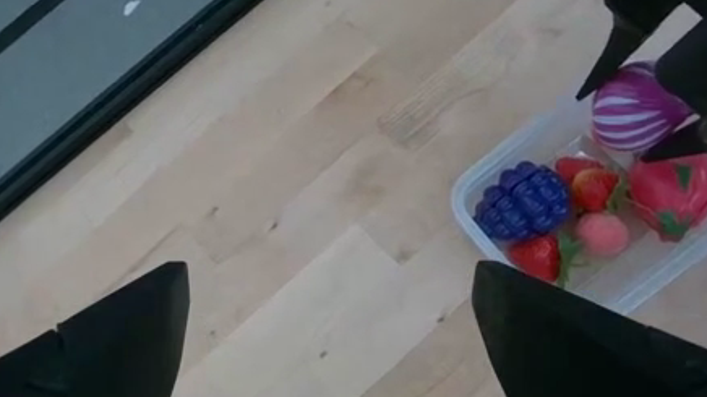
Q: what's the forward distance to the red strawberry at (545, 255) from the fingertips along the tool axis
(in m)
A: 0.206
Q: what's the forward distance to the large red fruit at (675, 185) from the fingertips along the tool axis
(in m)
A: 0.206
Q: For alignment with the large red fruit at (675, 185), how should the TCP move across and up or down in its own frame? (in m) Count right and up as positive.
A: (+0.227, -0.046)
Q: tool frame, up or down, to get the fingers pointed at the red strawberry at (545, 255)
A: down
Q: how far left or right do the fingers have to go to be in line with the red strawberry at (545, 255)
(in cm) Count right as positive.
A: +15.4
